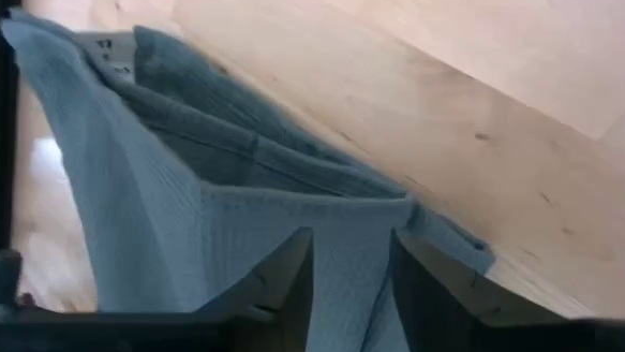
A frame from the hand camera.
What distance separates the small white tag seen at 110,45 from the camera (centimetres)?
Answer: 20.8cm
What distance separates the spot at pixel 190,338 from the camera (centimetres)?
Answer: 3.5cm
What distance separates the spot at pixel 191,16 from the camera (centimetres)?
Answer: 19.7cm
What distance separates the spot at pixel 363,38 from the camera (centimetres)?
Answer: 14.3cm
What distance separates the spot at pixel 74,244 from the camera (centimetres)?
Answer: 33.5cm
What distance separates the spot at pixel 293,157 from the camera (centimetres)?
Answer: 16.6cm
